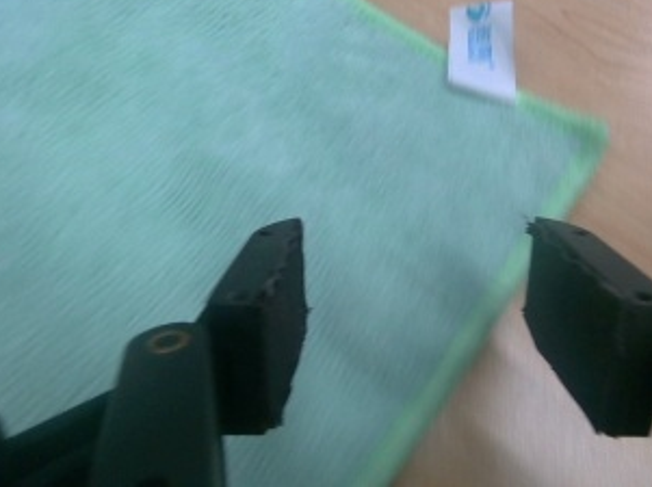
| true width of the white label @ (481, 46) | 0.9 in |
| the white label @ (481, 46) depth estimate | 6.5 in |
